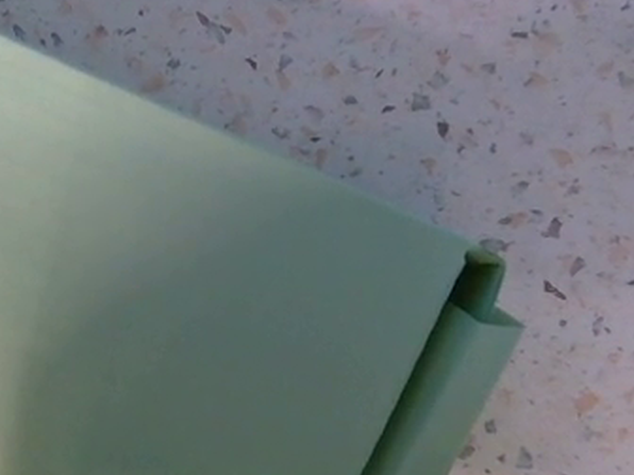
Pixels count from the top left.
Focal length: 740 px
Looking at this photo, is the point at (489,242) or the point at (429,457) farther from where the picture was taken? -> The point at (489,242)
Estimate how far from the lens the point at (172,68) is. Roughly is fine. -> 13 centimetres
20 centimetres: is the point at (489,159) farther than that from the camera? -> No
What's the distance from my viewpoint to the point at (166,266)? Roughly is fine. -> 8 centimetres
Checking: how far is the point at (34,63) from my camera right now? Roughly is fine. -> 8 centimetres
